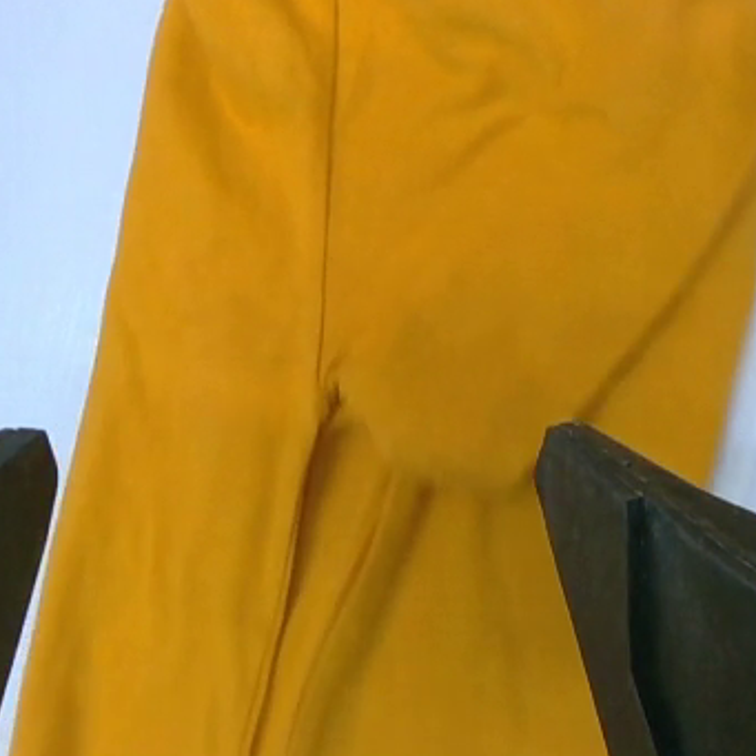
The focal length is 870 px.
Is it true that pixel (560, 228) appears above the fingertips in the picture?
yes
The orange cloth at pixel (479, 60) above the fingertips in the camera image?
yes
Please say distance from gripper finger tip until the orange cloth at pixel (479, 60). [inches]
roughly 6.6 in
